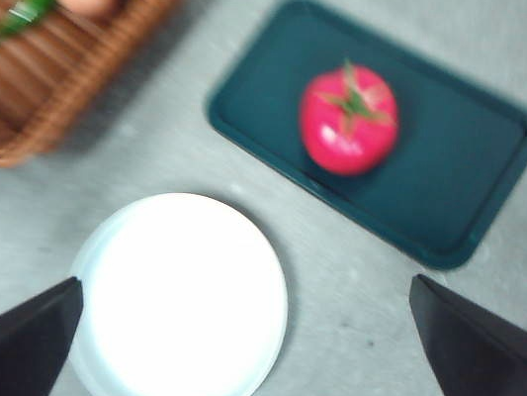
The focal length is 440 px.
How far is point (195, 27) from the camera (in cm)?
45.8
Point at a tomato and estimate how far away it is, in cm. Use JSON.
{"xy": [349, 112], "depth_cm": 33.7}
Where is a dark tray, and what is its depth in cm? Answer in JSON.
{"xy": [432, 199], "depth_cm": 37.7}
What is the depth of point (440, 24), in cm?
42.3
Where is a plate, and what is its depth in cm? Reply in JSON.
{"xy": [180, 335], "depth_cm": 37.7}
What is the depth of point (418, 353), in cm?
35.1
